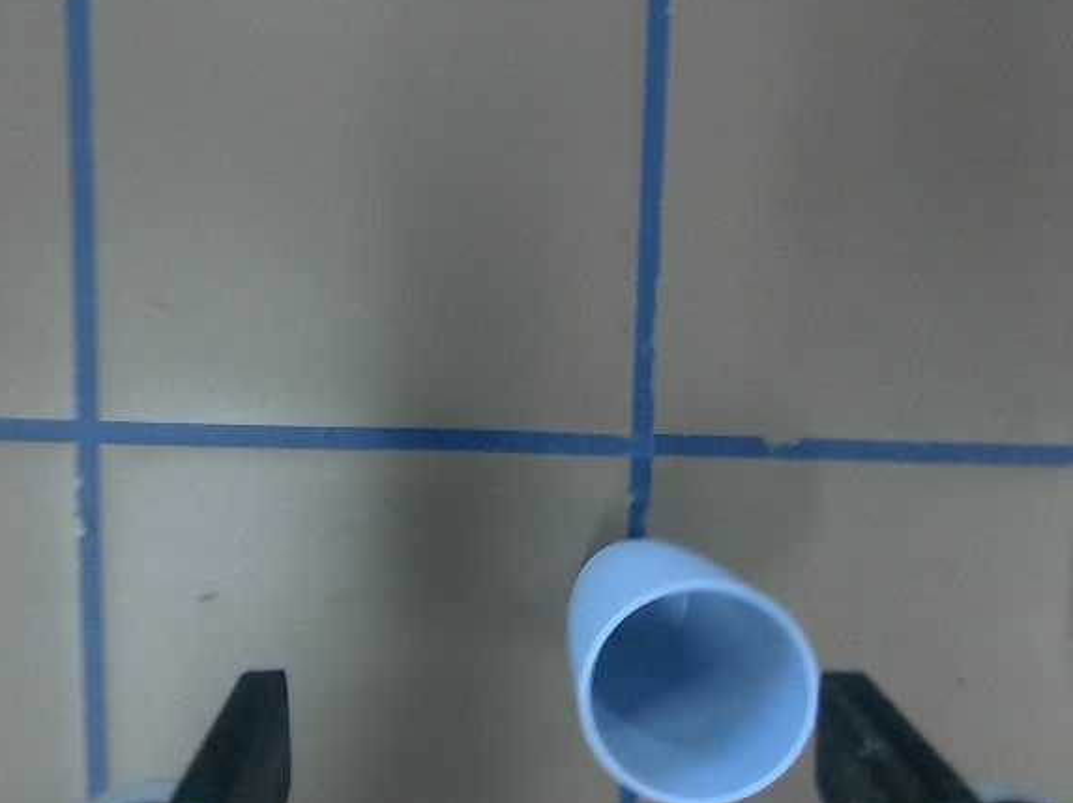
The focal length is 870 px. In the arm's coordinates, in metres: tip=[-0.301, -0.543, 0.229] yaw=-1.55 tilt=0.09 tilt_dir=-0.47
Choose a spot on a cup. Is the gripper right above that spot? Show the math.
Cup: at (695, 672)
Where the gripper would land: (490, 496)
Offset right in the picture ~ 0.082 m
Offset up in the picture ~ -0.072 m
Picture right, in the arm's axes = (cos(yaw), sin(yaw)) = (cos(-1.55), sin(-1.55)) = (0.021, -1.000)
Picture up, in the arm's axes = (-sin(yaw), cos(yaw)) = (1.000, 0.021)
Move = offset right * picture right + offset up * picture up = 0.082 * (0.021, -1.000) + (-0.072) * (1.000, 0.021) = (-0.070, -0.084) m
New position = tip + move = (-0.301, -0.543) + (-0.070, -0.084) = (-0.371, -0.627) m
Distance to move = sqrt((-0.070)**2 + (-0.084)**2) = 0.109 m
Lined up (within 0.02 m)? 0.109 >= 0.02, so no
